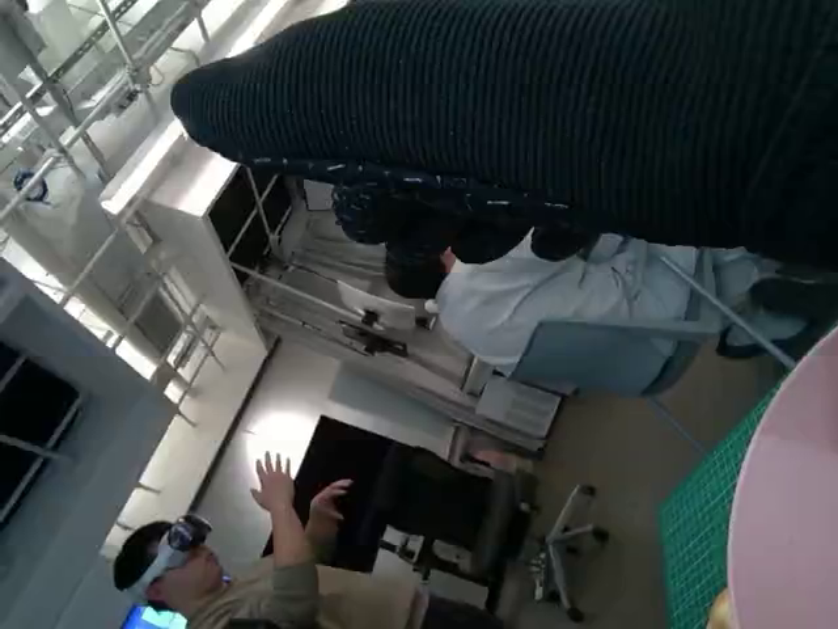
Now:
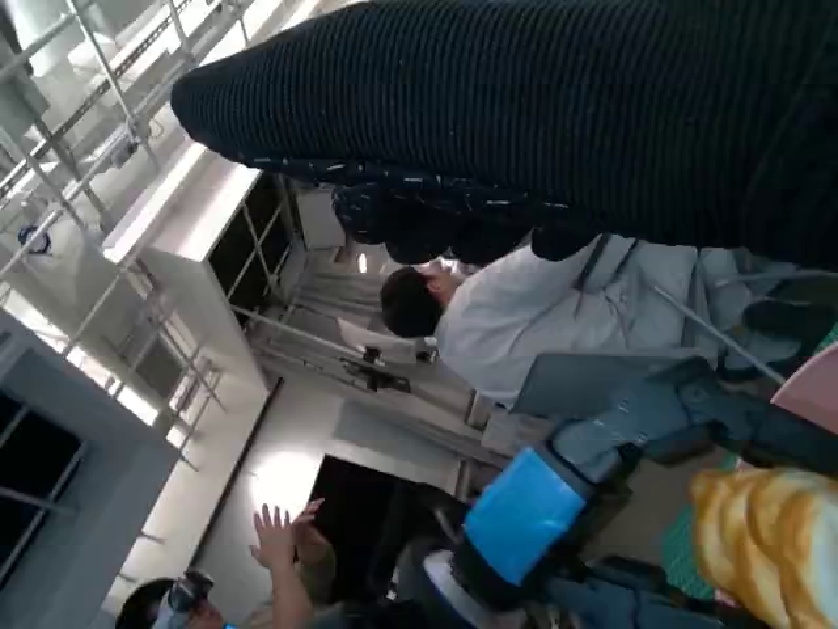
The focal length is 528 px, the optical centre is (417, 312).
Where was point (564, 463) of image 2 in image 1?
moved
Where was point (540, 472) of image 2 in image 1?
moved
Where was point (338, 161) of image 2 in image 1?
on the gripper
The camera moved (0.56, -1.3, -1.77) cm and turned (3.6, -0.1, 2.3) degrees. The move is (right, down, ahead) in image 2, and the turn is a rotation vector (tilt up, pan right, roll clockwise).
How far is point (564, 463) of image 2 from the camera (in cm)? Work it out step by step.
Match in image 1: it moved, so can't triangulate
Depth by eye ≈ 20.0 cm
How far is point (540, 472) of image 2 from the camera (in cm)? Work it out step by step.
Match in image 1: it moved, so can't triangulate
Depth by eye ≈ 20.5 cm
